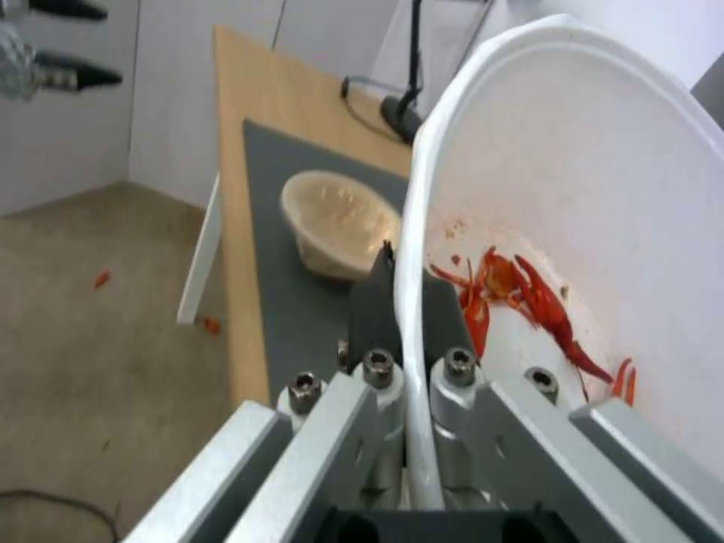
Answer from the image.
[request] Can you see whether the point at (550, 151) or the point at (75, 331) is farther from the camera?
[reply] point at (75, 331)
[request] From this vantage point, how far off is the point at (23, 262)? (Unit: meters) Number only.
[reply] 1.078
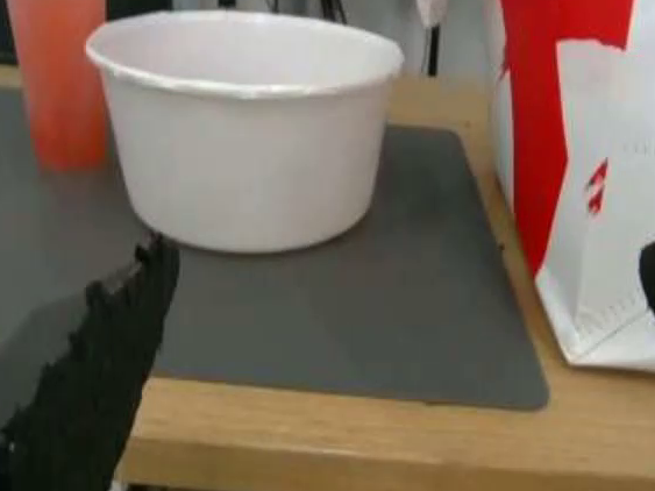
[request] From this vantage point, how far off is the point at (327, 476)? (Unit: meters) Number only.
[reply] 0.264
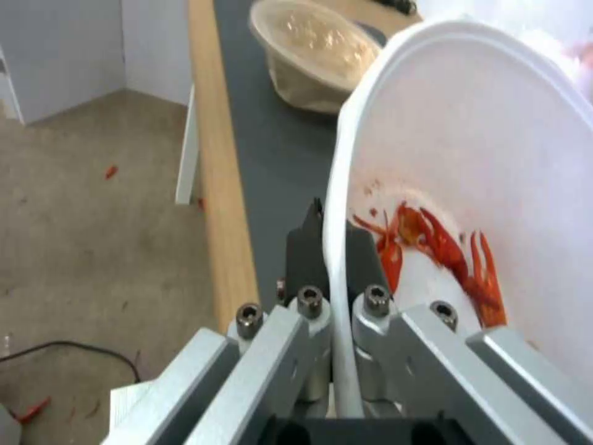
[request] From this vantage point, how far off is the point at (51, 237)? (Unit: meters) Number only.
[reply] 0.931
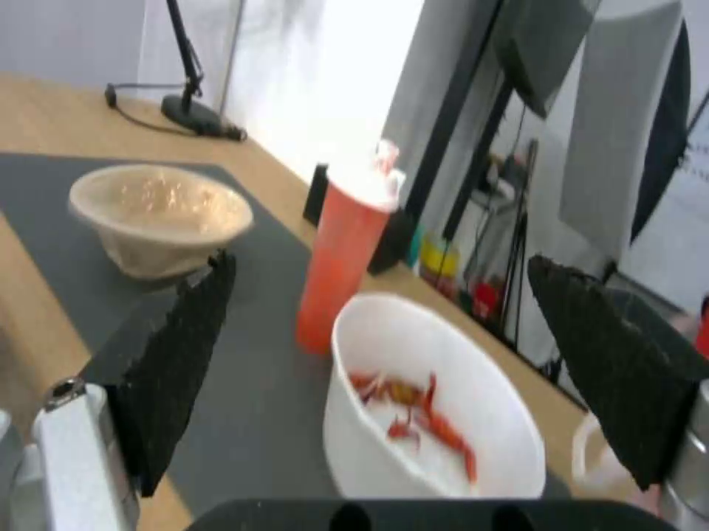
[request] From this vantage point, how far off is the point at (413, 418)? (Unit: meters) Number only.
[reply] 0.453
